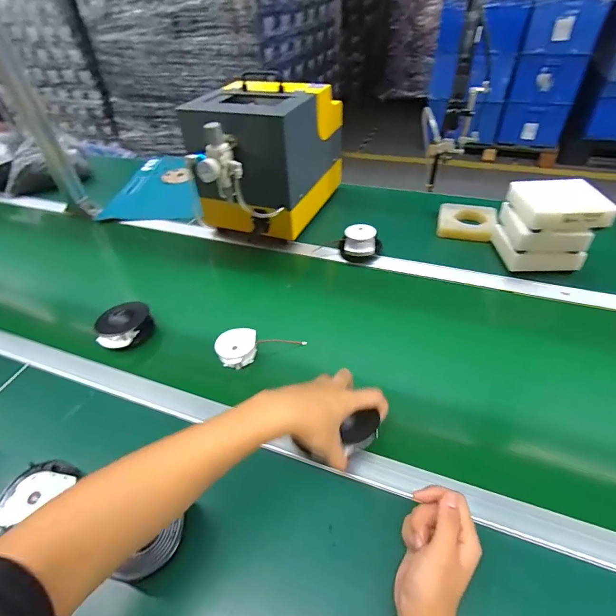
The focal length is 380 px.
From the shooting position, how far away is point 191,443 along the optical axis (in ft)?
1.150

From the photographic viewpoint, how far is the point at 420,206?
0.941 meters

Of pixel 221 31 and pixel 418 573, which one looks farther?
pixel 221 31

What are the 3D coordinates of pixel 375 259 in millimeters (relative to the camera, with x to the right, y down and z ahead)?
(149, -106, 827)

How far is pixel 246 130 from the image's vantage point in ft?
2.376

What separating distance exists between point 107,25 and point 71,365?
2.128 m

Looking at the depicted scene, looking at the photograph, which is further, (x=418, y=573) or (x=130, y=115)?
(x=130, y=115)

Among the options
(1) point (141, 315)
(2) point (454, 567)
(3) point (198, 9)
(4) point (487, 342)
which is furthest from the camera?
(3) point (198, 9)

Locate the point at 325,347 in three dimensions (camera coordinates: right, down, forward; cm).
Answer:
(4.7, 10.6, 100.9)

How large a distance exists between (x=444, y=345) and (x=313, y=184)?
510mm

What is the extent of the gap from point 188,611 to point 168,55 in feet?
8.207

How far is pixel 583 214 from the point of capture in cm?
65.9

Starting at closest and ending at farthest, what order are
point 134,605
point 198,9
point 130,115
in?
point 134,605
point 198,9
point 130,115

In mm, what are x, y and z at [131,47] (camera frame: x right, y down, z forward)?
(-992, -1469, 2119)

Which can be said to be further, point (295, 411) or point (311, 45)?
point (311, 45)

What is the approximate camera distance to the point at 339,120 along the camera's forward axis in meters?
0.954

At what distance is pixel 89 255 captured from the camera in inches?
59.00

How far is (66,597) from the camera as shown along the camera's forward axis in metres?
0.280

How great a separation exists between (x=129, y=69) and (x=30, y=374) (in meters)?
2.230

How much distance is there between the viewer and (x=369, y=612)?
0.415 metres

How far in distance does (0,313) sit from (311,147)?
1.053 meters

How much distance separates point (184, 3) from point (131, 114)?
2.658 ft

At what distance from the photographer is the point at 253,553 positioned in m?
0.451
